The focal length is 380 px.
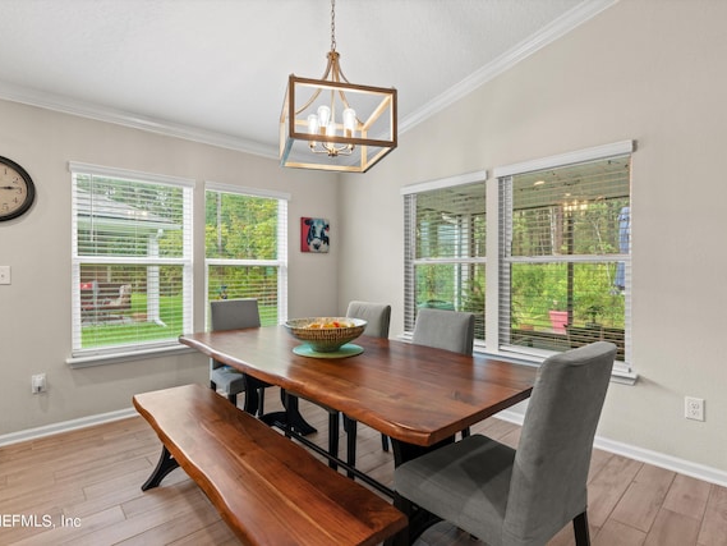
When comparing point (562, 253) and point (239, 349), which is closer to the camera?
point (239, 349)

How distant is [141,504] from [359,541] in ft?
5.20

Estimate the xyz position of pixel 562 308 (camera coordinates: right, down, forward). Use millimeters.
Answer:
(1530, 275, 2983)

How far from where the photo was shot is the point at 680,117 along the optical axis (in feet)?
7.88

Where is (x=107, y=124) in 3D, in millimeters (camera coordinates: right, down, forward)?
(-2139, -1239, 3075)

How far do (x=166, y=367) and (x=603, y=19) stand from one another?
4386 mm

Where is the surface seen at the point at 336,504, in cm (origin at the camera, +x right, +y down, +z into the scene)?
(-9, 76, 124)

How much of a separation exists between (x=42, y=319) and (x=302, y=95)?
107 inches

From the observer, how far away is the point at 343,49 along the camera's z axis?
2787 millimetres

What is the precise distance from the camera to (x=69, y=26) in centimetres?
221

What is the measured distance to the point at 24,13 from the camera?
208cm

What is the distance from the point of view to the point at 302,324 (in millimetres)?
2291

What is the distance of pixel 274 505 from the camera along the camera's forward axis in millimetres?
1225

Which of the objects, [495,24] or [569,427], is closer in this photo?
[569,427]

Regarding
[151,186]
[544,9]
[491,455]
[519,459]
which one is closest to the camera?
[519,459]

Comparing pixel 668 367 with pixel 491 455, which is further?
pixel 668 367

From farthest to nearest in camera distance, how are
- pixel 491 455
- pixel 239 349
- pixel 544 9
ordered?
pixel 544 9 > pixel 239 349 > pixel 491 455

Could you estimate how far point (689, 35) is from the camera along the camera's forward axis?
92.9 inches

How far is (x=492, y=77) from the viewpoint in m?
3.25

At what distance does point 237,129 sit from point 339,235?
5.56 ft

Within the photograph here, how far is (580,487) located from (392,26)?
9.22 ft

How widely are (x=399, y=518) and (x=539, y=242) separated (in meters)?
2.51

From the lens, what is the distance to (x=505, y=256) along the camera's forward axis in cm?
327
